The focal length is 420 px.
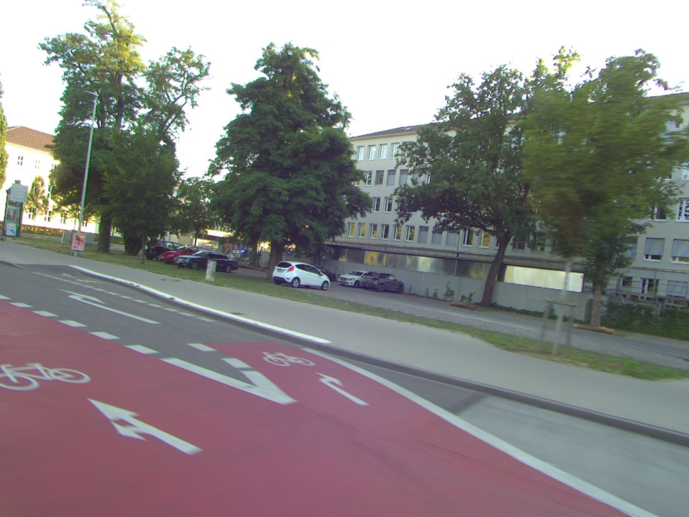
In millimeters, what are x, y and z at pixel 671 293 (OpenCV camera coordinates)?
(26006, 2636, 33264)

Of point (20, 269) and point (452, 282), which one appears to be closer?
point (20, 269)

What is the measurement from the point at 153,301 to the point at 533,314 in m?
26.1

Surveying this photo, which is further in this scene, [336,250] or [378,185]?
[378,185]

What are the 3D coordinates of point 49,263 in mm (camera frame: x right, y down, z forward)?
(-12144, 222, 17718)

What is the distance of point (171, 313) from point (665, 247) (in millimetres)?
38114

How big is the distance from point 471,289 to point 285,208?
16945mm

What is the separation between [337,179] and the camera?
1036 inches

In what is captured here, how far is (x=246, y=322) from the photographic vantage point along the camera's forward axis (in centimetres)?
981

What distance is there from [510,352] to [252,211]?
696 inches

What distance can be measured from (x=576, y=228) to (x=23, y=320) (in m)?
11.0

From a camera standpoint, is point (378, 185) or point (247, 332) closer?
point (247, 332)

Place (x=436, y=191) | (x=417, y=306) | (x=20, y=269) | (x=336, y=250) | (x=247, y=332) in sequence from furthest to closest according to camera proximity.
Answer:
(x=336, y=250)
(x=436, y=191)
(x=417, y=306)
(x=20, y=269)
(x=247, y=332)

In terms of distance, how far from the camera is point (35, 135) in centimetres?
7630

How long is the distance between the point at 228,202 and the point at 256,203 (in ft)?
9.89

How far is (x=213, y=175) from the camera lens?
153 ft

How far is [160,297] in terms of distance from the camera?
1268 centimetres

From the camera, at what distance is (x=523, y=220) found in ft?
97.2

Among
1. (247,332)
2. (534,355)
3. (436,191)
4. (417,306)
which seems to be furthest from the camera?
(436,191)

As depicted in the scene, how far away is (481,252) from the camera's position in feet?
143

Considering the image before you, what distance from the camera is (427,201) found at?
3173 cm

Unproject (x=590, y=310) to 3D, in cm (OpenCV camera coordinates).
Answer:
(1676, 343, 2859)

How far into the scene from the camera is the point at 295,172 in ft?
96.7
